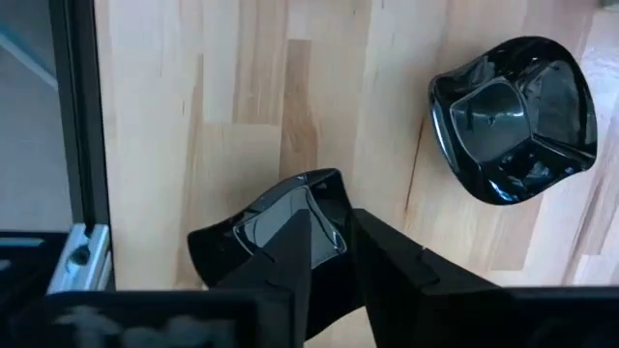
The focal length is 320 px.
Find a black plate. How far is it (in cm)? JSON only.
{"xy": [513, 111], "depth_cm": 17.2}
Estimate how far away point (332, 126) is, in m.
0.181
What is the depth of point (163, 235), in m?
0.187
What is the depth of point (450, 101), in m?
0.160
